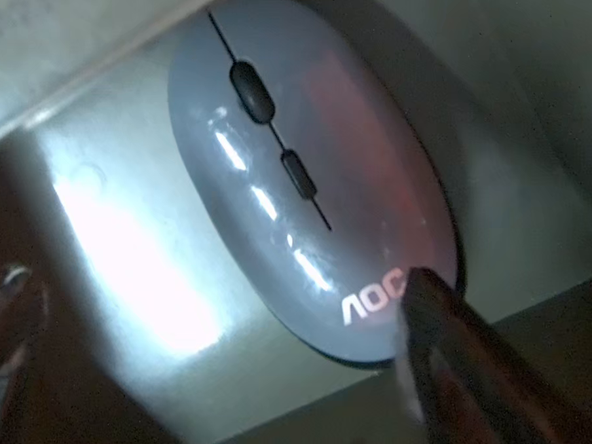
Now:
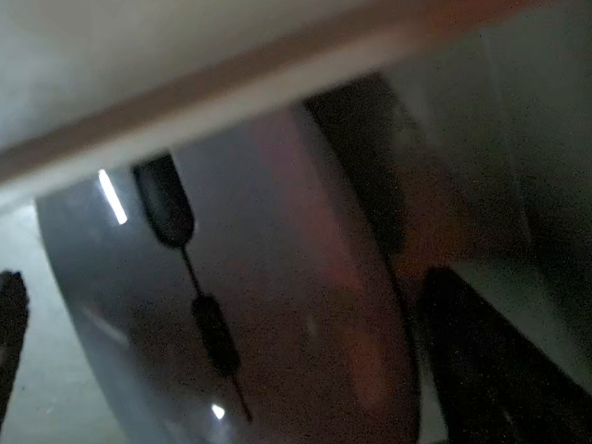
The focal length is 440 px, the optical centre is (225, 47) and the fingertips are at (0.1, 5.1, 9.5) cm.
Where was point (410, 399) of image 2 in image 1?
[448, 227]
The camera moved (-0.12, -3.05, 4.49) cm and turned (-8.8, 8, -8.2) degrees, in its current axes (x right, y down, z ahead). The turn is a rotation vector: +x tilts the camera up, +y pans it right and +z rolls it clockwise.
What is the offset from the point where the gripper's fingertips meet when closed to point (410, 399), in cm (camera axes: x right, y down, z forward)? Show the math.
Same point in image 1: (448, 227)
Lens distortion: small
Corrected for the turn = (448, 227) rotated by (8.8, -8, 8.2) degrees = (347, 167)
Shift in y = 167 − 399 = -232 px
Pixels from centre = 167 − 47 = 120 px
Depth = (focal length × move down − pixels from centre × move ahead) / shift = (440 × (-3.05) − 120 × 4.49) / (-232) = (-1342 − 538.8) / (-232) = -1880.8 / (-232) = 8.1 cm
Right of the camera ≈ 3.4 cm
Down from the camera ≈ 6.1 cm
From the fingertips = (right, down, depth) − fingertips = (3.4, 6.1, 8.1) − (0.1, 5.1, 9.5) = (3.3, 1.0, -1.4) cm
If I closed now, would that point be between the fingertips? maybe
